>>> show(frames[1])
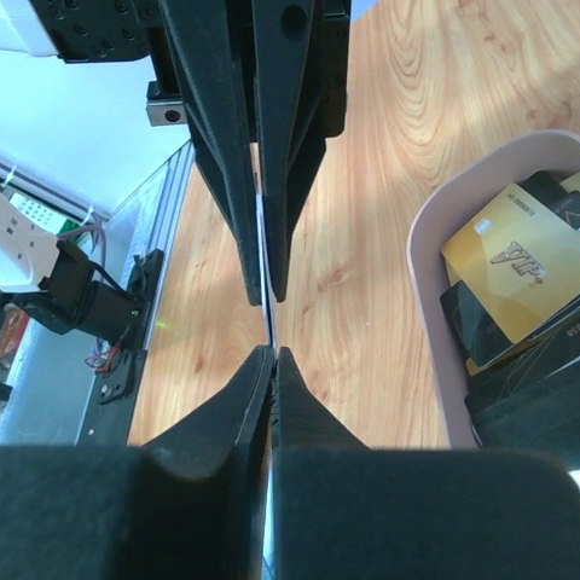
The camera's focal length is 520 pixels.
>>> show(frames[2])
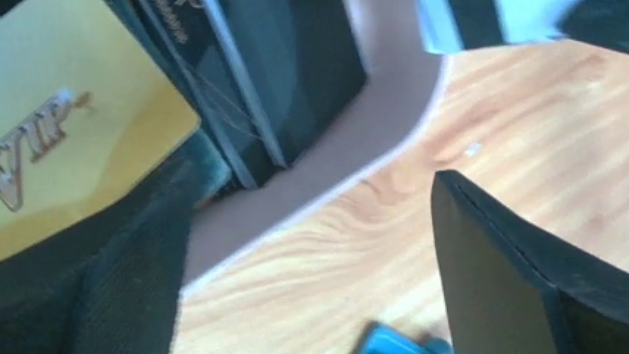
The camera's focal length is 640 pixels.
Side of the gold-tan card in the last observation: left.
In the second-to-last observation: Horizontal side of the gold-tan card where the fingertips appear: left
